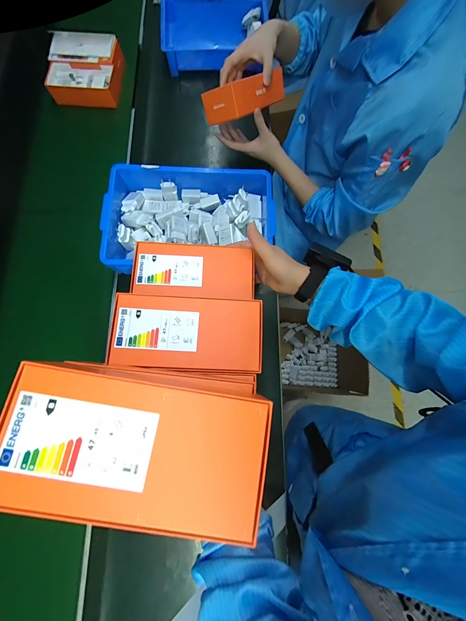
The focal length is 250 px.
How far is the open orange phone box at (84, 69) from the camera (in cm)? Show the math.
Edge pixels: (47, 69), (124, 69)
True size: about 22.2 cm
Size in pixels = 124 - 47 = 77 px
Depth = focal length * true size / size in pixels = 250 * 22.2 / 77 = 72.1 cm
